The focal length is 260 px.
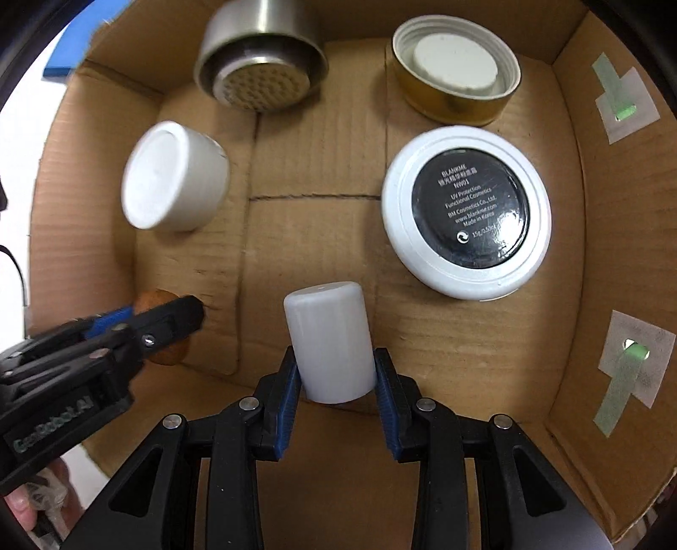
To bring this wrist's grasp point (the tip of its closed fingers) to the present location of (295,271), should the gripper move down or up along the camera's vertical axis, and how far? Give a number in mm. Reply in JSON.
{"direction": "up", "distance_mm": 45}

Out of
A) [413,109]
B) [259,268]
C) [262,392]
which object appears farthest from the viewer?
[259,268]

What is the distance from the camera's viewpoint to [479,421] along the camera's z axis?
70 mm

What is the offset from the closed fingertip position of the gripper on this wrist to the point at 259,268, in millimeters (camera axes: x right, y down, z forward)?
(-45, -48, 17)

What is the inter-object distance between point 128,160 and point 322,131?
0.168m

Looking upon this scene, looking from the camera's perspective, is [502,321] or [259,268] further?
[259,268]

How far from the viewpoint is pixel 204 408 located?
12.6 cm

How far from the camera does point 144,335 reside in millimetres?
83

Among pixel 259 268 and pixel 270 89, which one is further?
pixel 259 268

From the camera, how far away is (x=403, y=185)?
9.2 centimetres

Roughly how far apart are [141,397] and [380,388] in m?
0.147

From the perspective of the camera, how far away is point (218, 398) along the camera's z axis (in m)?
0.139

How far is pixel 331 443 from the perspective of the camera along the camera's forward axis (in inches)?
4.47

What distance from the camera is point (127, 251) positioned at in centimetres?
16.7

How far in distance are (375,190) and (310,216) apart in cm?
3.7

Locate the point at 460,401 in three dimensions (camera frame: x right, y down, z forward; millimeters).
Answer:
(69, 63, 123)

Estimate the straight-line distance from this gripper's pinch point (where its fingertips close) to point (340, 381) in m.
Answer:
0.037

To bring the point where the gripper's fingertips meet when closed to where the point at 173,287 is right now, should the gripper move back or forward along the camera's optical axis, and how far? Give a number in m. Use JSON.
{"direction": "forward", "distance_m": 0.037}

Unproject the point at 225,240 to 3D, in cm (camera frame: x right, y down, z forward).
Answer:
(-6.8, -2.9, 14.9)

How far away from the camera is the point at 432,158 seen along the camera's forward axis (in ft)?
0.287

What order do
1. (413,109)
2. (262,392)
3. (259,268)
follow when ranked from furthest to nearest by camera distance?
(259,268) > (413,109) > (262,392)

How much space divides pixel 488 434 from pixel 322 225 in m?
0.119

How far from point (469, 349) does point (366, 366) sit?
0.062 m

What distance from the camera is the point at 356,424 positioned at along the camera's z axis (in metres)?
0.130

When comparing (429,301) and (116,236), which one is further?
(116,236)

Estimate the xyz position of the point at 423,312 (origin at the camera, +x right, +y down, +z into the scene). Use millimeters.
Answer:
(43, 12, 124)

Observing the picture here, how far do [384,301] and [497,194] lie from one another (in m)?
0.074
